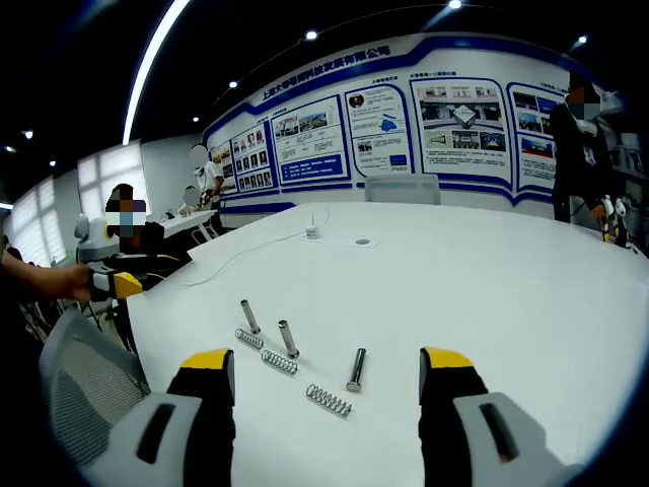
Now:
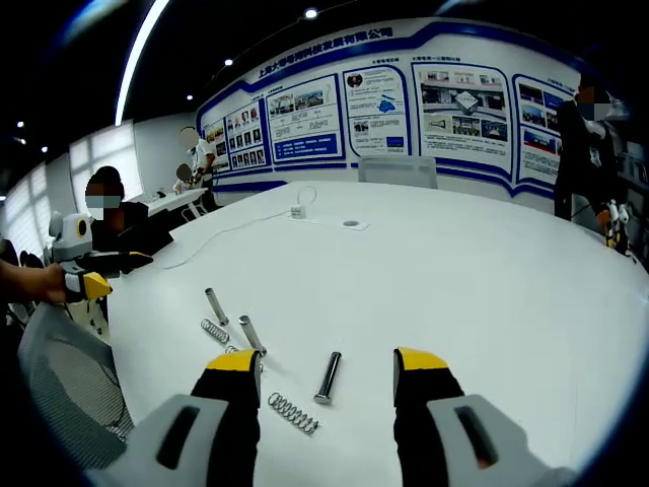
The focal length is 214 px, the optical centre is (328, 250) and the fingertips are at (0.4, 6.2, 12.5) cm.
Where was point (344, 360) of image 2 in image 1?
[368, 355]
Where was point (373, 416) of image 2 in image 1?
[397, 401]
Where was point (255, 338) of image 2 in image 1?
[291, 341]
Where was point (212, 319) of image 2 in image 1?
[245, 328]
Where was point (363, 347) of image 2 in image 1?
[386, 344]
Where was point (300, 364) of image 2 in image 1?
[330, 361]
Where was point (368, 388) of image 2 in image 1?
[392, 376]
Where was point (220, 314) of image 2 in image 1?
[253, 323]
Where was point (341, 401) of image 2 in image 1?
[369, 389]
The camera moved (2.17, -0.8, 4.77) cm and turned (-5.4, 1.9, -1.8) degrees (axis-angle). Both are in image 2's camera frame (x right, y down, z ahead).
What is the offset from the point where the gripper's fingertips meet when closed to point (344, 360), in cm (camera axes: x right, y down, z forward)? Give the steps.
In image 1: (368, 355)
Lens distortion: small
Corrected for the turn = (368, 355) rotated by (5.4, -1.9, 1.8) degrees = (356, 332)
Parallax in y = 332 - 360 = -28 px
Pixels from centre = 332 - 250 = 82 px
Depth = (focal length * move down - pixels from centre * move ahead) / parallax = (214 * (-0.8) - 82 * 4.77) / (-28) = (-171.2 - 391.14) / (-28) = -562.34 / (-28) = 20.1 cm
Right of the camera ~ 1.6 cm
Down from the camera ~ 11.5 cm
Offset = (right, down, depth) - fingertips = (1.6, 11.5, 20.1) - (0.4, 6.2, 12.5) = (1.2, 5.3, 7.6) cm
Between the fingers? no
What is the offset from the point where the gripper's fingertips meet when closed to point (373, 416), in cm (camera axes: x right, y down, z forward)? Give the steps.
In image 1: (397, 401)
Lens distortion: too large to triangulate
Estimated depth ~ 14.5 cm
Right of the camera ~ 4.0 cm
Down from the camera ~ 14.8 cm
Offset = (right, down, depth) - fingertips = (4.0, 14.8, 14.5) - (0.4, 6.2, 12.5) = (3.6, 8.6, 2.0) cm
Between the fingers? no
